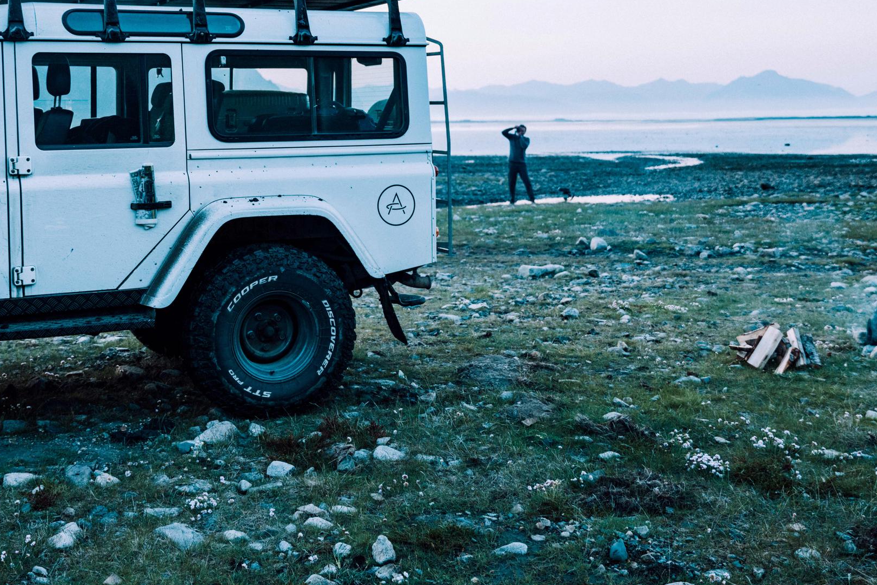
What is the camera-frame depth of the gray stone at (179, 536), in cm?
445.7
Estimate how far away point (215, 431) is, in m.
5.914
